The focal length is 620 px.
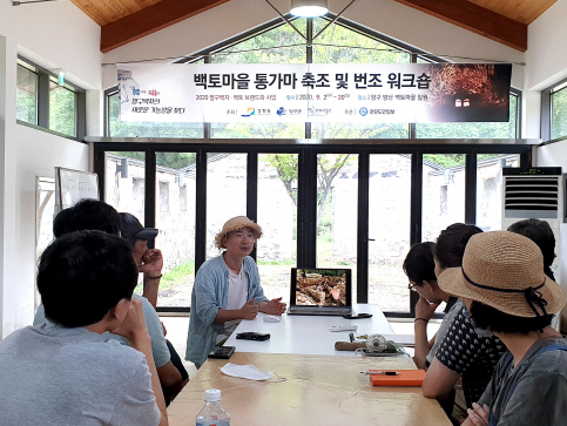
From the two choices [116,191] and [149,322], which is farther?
[116,191]

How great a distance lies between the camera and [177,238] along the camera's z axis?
819 cm

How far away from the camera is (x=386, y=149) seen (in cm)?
785

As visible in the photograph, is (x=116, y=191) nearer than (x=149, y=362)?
No

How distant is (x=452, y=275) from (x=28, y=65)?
6.05 m

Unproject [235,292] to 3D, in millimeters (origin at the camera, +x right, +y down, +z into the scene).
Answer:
(-320, 531, 4104)

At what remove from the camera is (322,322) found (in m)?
3.72

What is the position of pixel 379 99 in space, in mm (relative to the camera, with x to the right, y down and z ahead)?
(1155, -1365, 7406)

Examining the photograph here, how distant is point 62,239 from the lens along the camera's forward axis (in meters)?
1.52

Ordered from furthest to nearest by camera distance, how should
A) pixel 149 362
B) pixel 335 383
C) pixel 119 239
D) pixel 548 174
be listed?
pixel 548 174, pixel 335 383, pixel 149 362, pixel 119 239

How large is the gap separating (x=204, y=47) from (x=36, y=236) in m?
3.20

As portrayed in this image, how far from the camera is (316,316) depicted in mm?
3940

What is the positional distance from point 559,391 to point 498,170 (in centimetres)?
694

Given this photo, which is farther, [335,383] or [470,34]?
[470,34]

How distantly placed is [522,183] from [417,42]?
2.30 m

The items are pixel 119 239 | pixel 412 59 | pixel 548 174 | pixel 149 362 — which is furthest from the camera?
pixel 412 59

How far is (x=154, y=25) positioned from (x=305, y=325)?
217 inches

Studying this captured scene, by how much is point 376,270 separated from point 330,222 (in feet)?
2.82

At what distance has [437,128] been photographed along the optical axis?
7773mm

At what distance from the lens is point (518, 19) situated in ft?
24.4

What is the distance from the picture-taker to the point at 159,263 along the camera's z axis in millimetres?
3783

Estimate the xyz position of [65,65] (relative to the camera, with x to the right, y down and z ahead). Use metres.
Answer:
(-2.43, -1.65, 6.94)

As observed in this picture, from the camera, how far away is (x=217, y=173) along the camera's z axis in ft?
26.6
